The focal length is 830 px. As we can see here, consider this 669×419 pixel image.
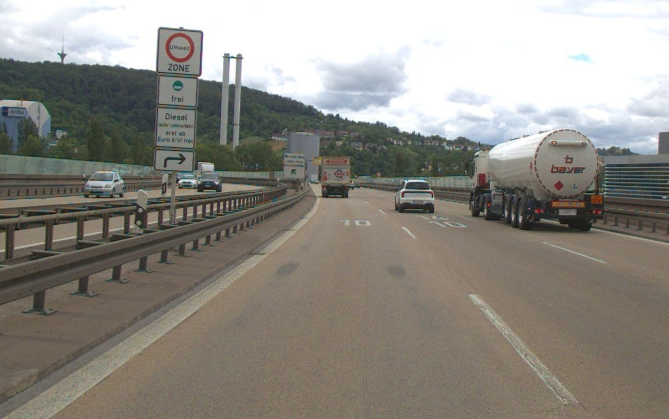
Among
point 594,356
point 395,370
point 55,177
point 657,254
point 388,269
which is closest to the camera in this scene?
point 395,370

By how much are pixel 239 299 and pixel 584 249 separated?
39.5 feet

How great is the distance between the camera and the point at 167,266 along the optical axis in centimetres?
1395

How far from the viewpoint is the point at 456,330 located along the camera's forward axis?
8983 mm

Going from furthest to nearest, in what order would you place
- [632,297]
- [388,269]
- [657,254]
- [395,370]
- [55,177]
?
[55,177] > [657,254] > [388,269] > [632,297] > [395,370]

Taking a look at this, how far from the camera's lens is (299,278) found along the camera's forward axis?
546 inches

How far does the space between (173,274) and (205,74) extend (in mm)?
4401

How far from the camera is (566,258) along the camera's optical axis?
18159 millimetres

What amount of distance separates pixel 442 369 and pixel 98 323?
373 cm

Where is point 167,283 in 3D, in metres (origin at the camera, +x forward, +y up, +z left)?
(12.05, -1.00, 2.36)

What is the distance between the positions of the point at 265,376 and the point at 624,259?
1332 cm

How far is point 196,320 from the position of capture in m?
9.50

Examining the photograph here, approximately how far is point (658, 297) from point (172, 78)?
31.3 ft

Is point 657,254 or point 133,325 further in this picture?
point 657,254

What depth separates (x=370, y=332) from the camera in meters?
8.89

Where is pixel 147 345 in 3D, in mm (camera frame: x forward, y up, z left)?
(8066, -1226, 1765)

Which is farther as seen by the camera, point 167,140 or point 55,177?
point 55,177

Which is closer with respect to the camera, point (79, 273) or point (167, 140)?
point (79, 273)

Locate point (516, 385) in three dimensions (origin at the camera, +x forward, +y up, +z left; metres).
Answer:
(6.52, -1.32, -1.43)

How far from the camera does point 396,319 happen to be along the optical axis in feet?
31.9

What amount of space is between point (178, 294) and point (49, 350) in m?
3.81

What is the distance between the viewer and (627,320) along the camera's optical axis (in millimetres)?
9733

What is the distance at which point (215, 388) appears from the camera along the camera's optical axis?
646 cm
